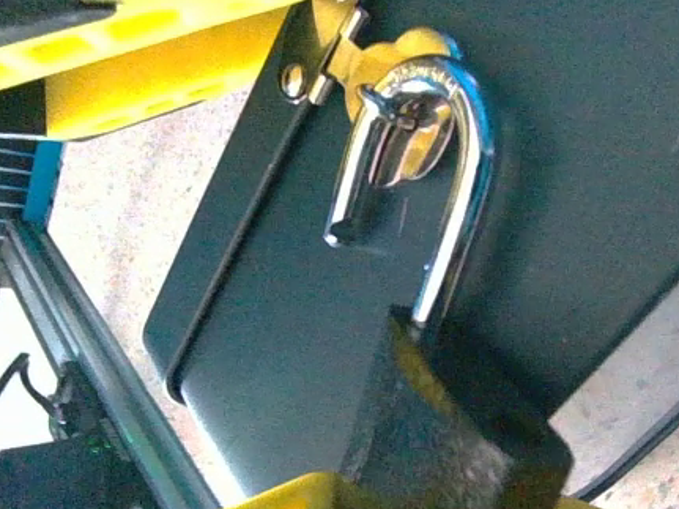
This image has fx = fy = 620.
Q1. Printed on a clear overhead transparency and flipped over, which side of the hasp @ [325, 35] would the silvery shackle @ [467, 193] show up on, right or left?
A1. Left

Q2. Would lifting the silvery shackle @ [467, 193] straight up in the picture leave it on the left side of the image?
A2. No

Q3. Would you be wrong to say the tin @ [605, 131] is in neither the centre nor the left of the picture?
A3. No

Q4. Two claims: the padlock @ [440, 468] is to the left of the hasp @ [325, 35], or the padlock @ [440, 468] is to the right of the hasp @ [325, 35], from the camera's view. Which direction appears in the true claim: left or right?
A4. Right

